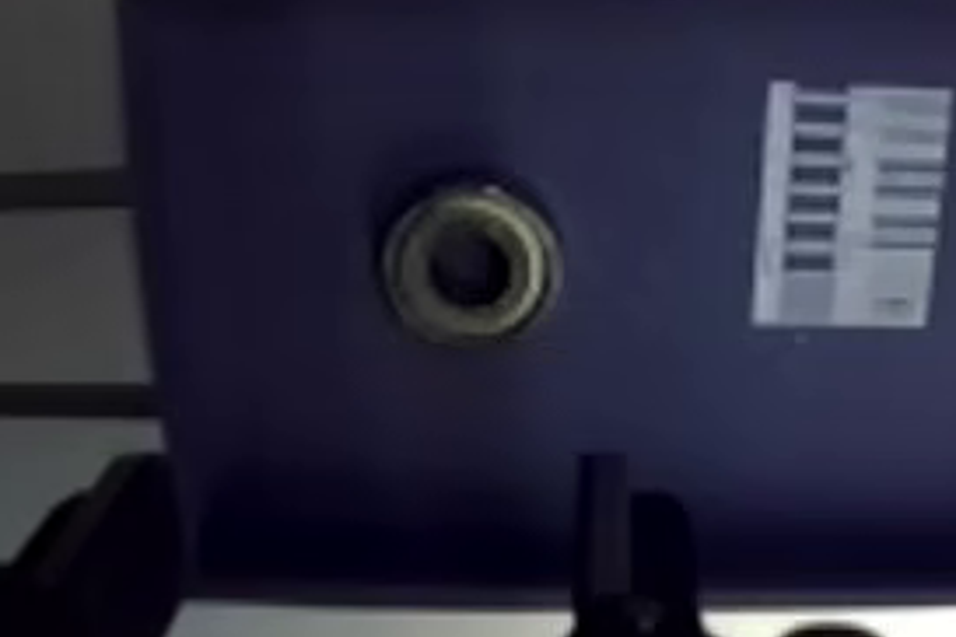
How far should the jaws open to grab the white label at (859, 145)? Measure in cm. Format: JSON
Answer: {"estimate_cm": 3.6}
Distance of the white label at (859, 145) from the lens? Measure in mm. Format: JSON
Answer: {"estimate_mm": 254}
